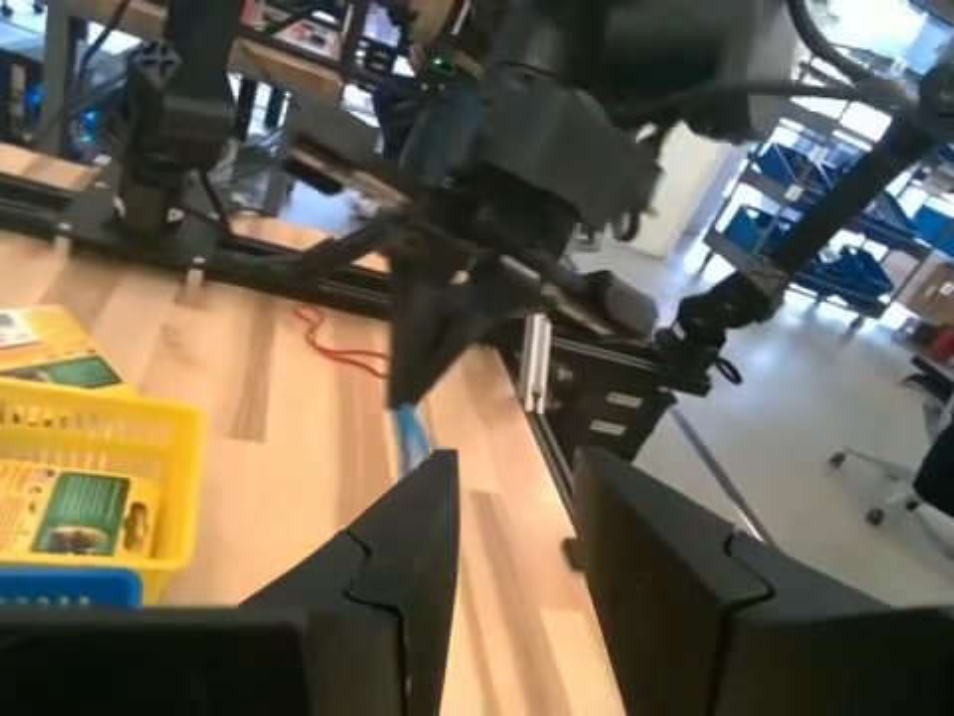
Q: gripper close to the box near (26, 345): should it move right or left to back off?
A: right
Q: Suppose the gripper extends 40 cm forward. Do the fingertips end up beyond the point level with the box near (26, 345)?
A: yep
